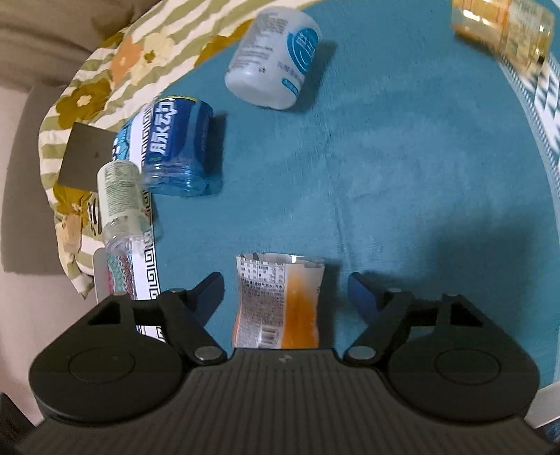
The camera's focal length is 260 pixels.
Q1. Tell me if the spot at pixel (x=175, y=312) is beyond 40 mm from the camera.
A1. Yes.

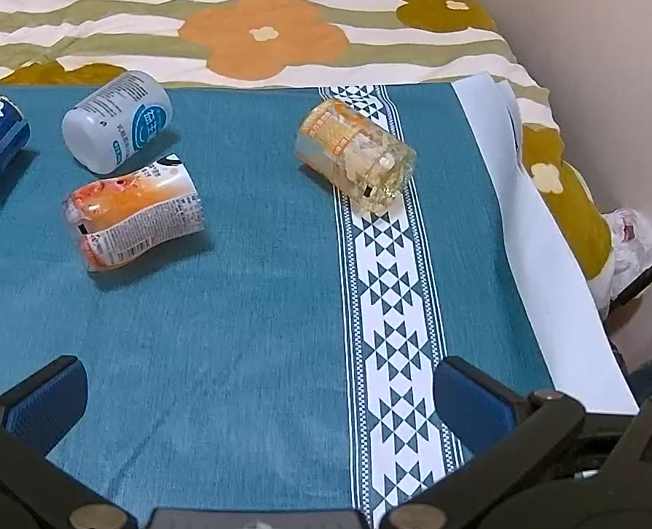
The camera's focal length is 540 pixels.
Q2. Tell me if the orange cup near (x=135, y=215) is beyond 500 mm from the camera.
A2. No.

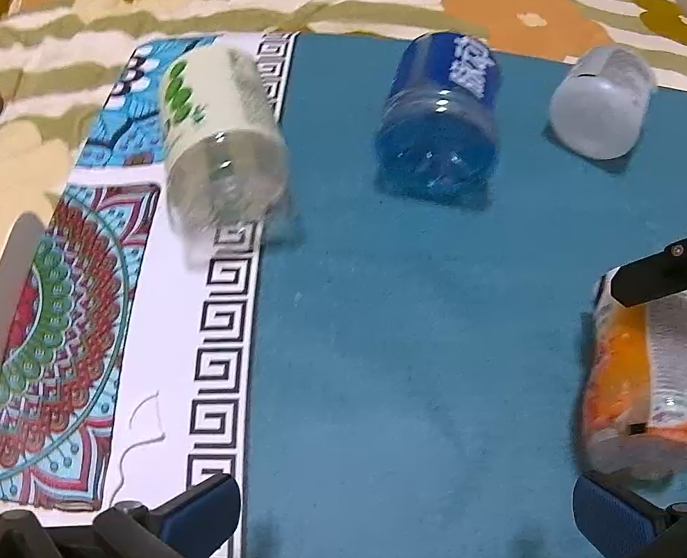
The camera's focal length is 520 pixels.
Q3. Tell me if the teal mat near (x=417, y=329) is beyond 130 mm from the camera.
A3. Yes.

